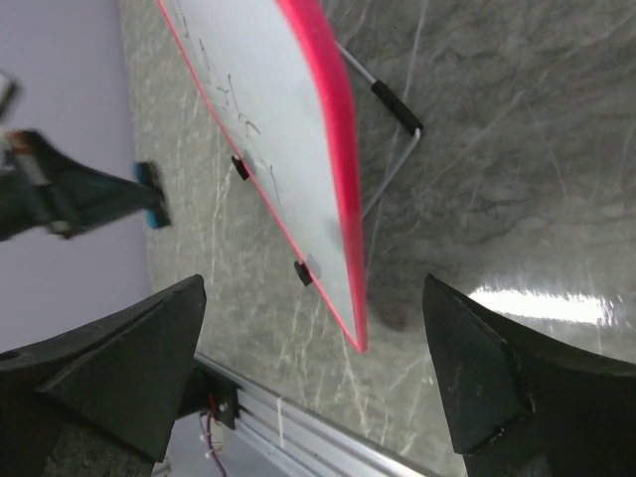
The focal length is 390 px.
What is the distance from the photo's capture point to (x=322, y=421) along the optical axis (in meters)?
0.401

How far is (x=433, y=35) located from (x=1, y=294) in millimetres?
806

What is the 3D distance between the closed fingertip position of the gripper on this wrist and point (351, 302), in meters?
0.056

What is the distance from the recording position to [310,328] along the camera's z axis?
400mm

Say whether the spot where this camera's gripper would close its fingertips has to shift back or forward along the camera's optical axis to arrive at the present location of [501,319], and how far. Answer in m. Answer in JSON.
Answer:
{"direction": "back", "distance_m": 0.050}

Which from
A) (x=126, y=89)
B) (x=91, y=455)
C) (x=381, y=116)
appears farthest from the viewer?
(x=126, y=89)

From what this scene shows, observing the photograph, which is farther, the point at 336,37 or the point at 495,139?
the point at 336,37

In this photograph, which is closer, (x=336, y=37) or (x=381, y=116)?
(x=381, y=116)

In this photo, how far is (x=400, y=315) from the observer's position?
308 mm

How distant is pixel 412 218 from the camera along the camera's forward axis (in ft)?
0.951

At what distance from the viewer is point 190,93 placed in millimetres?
561

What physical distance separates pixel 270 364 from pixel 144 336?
15.41 inches

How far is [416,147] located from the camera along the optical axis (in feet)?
0.920

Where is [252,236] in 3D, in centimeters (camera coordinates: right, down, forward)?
(-8.7, -0.1, 46.8)

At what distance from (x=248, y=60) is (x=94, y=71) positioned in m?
0.826

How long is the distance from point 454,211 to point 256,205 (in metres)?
0.252

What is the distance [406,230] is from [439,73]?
0.365ft

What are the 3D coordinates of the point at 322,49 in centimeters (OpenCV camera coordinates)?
(-0.1, -3.7, 7.6)

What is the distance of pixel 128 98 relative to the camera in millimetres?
812

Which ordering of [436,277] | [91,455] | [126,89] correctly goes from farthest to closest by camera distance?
[126,89], [436,277], [91,455]

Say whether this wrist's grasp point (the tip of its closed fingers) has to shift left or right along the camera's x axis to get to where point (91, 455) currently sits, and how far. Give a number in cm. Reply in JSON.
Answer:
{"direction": "left", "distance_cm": 4.3}

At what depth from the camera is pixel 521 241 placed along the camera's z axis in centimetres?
23.2

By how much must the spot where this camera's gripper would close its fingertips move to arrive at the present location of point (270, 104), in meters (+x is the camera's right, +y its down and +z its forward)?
(-0.014, -0.065, -0.012)

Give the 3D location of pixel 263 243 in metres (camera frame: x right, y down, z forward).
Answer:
(-0.071, 0.008, 0.450)

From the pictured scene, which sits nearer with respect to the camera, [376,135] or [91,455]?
[91,455]

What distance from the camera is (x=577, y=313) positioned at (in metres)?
0.213

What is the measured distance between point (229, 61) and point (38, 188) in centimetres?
27.2
